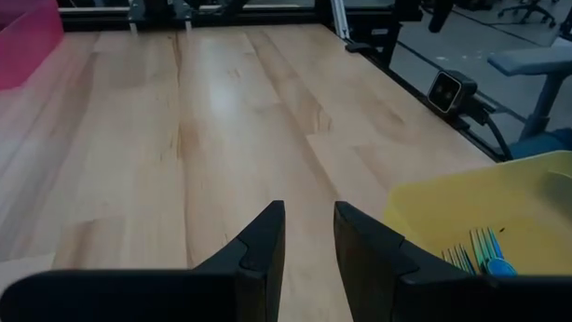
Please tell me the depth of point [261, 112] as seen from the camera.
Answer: Approximately 0.393 m.
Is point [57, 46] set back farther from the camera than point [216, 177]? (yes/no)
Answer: Yes.
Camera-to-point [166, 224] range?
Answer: Approximately 0.248 m.
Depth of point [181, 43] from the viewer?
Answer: Approximately 0.574 m.
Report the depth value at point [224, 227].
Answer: Approximately 0.249 m.
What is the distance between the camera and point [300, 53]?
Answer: Approximately 0.563 m.
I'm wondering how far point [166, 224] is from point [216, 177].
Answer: Approximately 0.067 m.
